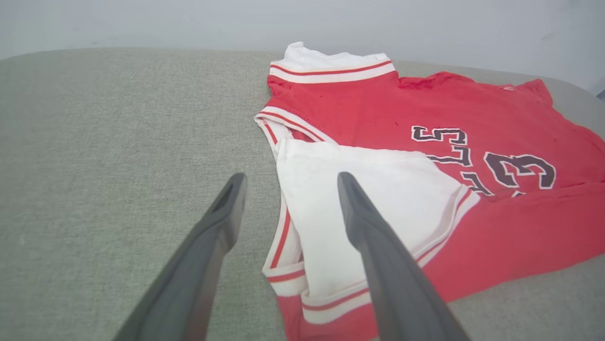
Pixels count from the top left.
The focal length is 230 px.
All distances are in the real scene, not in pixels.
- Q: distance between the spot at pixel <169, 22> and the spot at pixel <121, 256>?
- About 18.6 inches
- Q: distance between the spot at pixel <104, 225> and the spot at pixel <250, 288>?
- About 4.3 inches
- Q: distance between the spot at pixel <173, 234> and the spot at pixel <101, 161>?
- About 3.7 inches
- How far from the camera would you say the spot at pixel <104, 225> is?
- About 6.1 inches
